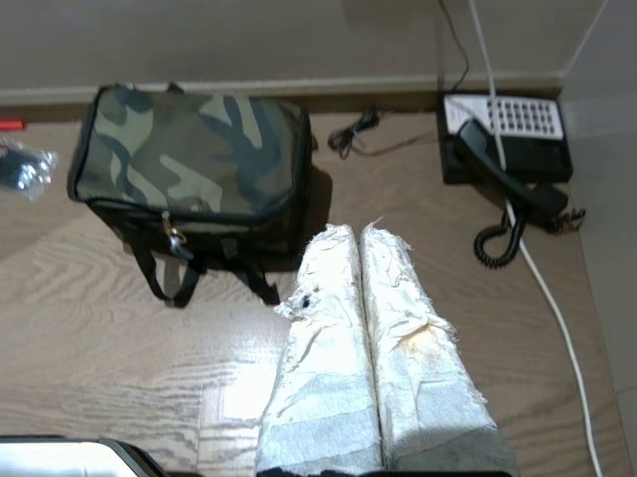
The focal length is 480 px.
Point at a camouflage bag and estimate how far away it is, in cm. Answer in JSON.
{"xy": [193, 157], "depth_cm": 65.9}
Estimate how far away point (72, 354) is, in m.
0.740
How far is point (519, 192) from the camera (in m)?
0.743
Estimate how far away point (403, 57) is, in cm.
78.0
